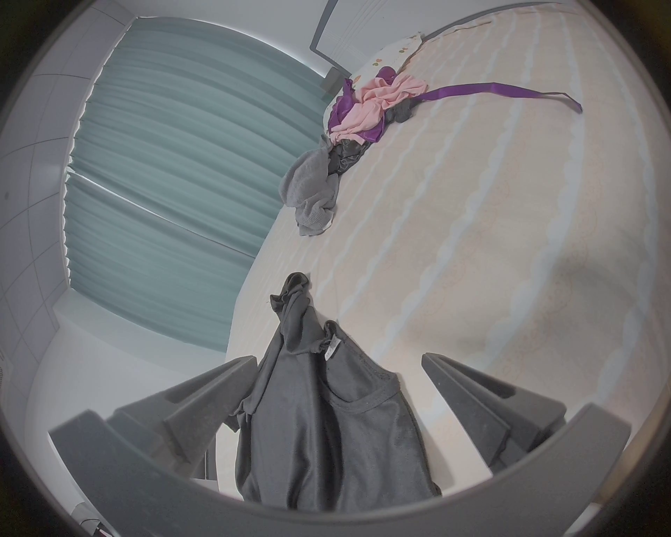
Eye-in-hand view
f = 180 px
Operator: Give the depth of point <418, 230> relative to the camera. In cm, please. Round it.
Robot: 18
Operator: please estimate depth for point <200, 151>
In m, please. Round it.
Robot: 1.07
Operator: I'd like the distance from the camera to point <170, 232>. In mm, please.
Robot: 1296
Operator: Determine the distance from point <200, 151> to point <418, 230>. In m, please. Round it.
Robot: 1.72
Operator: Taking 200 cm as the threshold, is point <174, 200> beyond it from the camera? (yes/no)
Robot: No.
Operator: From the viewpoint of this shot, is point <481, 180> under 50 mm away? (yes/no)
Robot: No.
